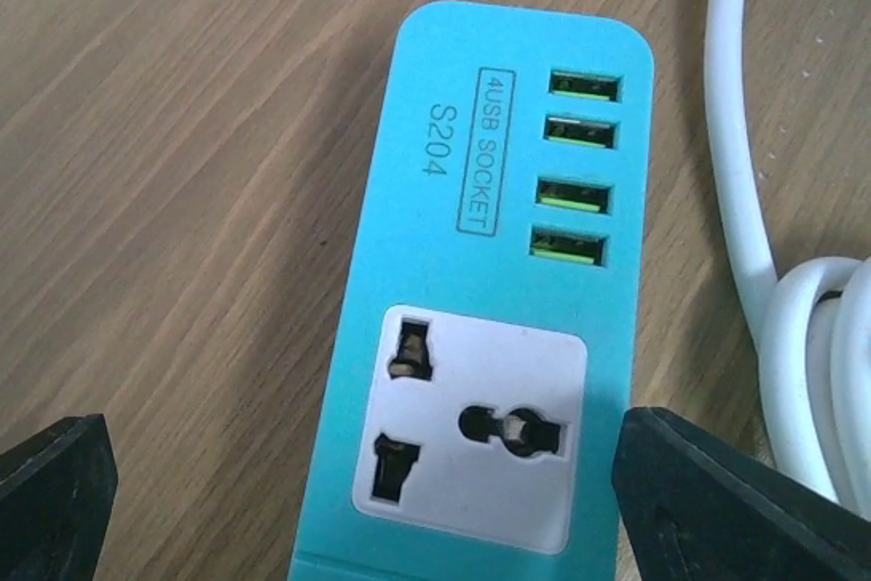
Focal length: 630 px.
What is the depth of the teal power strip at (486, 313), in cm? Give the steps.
Actual size ≈ 4.8 cm
Edge pixels: (344, 300), (633, 328)
Apparent size = √((633 - 344)² + (328 - 300)²) = 290 px
Depth = focal length · actual size / apparent size = 630 · 4.8 / 290 = 10.4 cm
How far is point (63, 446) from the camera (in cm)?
8.2
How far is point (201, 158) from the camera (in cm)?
15.1
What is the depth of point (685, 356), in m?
0.129
